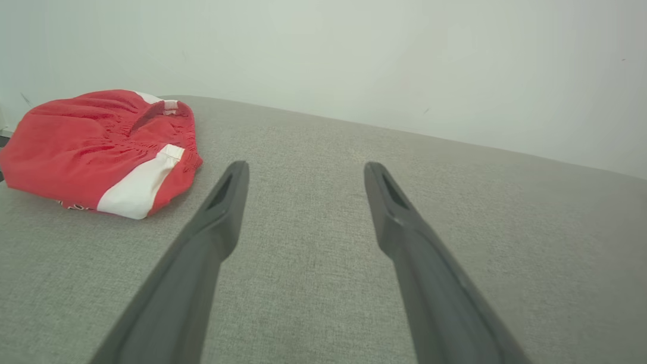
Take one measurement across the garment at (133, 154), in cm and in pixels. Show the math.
Real span ≈ 18.8 cm
Opposite edges: (13, 134), (199, 166)
Span in the image = √((199 − 13)² + (166 − 134)²) = 189 px
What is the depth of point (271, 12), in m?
0.619
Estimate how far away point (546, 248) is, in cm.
27.7
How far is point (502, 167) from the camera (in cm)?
42.4
